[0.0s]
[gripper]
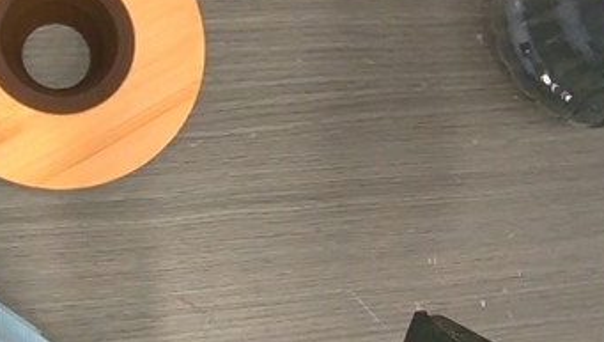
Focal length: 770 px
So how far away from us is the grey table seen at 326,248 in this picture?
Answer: About 356 mm.
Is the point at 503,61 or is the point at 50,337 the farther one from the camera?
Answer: The point at 503,61.
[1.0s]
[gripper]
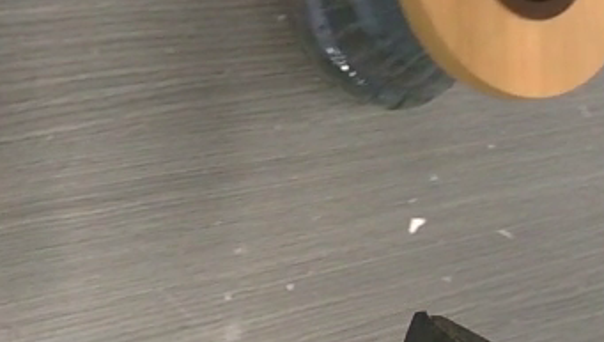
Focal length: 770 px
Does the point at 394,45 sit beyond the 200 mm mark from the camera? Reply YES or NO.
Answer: YES.
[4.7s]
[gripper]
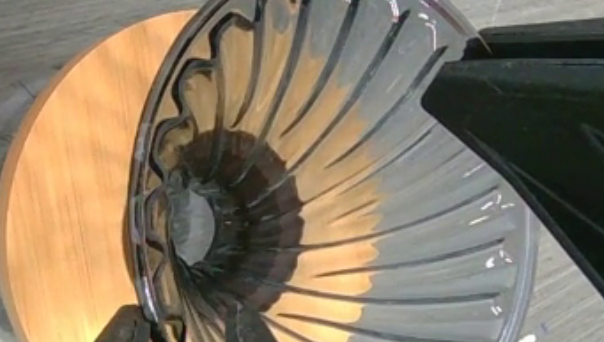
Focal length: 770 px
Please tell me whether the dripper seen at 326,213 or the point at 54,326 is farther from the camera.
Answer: The dripper seen at 326,213.
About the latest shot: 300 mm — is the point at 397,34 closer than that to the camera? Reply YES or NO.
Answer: YES.
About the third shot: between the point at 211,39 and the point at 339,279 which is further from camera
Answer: The point at 339,279.
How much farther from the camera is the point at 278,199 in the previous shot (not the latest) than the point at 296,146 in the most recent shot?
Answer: 170 mm.
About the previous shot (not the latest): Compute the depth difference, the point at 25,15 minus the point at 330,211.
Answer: About -78 mm.
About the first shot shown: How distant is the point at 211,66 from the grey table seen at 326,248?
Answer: About 98 mm.
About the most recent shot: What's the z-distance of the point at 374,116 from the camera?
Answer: About 198 mm.
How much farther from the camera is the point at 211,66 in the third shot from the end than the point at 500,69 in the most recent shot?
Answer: 175 mm.
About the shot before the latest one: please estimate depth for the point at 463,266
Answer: About 439 mm.
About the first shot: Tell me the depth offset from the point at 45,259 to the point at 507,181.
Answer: About 84 mm.
